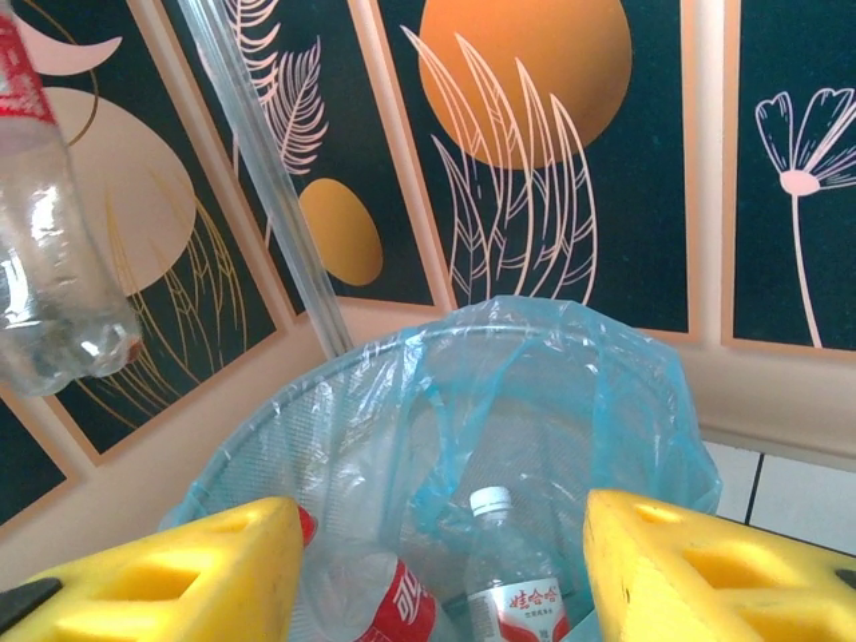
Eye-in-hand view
[INFO] the white-capped bottle near <514, 589> L-R distance from jaws: Right 5.7 cm
[INFO] Wrist camera up/down from the tool axis toward the white-capped bottle near <514, 589>: Down
[INFO] axial distance tip to the white-capped bottle near <514, 589>: 17.6 cm
